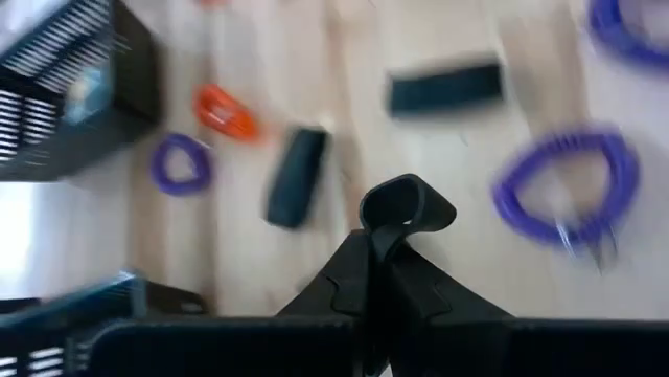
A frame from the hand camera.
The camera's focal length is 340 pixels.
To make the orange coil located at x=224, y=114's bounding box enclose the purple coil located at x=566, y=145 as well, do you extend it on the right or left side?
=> right
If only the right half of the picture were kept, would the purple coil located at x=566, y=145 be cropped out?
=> no
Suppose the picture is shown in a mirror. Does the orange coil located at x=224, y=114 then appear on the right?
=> yes
